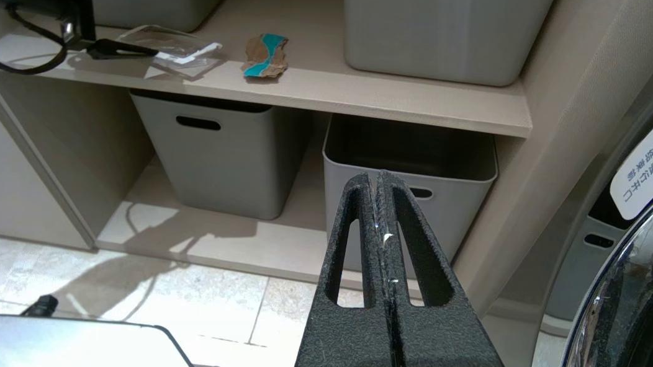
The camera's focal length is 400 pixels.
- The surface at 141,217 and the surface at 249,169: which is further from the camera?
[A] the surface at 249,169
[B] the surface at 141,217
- [B]
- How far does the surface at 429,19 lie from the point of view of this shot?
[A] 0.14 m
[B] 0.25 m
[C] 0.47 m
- [C]
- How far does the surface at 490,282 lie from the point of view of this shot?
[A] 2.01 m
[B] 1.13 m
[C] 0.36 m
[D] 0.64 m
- [D]
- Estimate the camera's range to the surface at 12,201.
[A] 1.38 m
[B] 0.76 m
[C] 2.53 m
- [B]
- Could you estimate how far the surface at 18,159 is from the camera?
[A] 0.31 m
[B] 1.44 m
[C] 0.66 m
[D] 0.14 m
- [C]
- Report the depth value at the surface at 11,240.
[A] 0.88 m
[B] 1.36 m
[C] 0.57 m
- [A]
